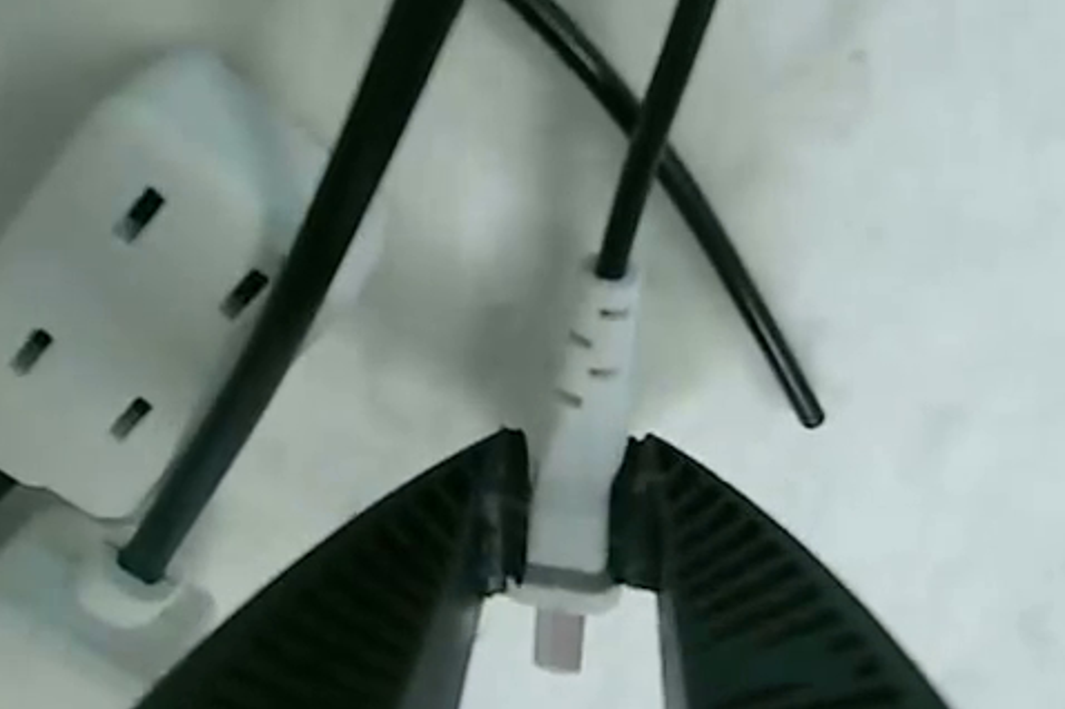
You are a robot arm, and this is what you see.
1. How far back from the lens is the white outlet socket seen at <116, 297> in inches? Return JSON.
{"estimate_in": 4}
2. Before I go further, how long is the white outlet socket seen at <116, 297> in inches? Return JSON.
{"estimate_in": 2}
